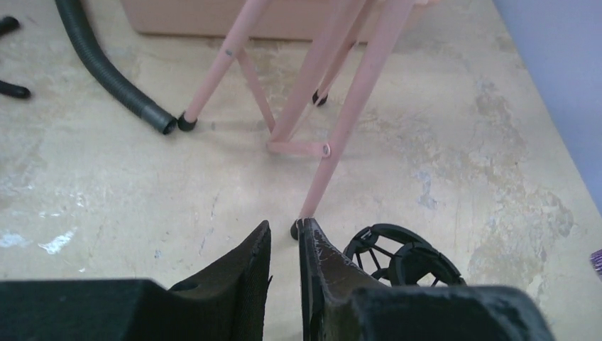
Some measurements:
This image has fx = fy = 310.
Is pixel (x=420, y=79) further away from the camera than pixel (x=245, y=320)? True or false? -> true
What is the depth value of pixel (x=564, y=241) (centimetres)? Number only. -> 47.5
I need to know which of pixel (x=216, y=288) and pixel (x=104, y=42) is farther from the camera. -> pixel (x=104, y=42)
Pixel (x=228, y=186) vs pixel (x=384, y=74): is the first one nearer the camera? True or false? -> true
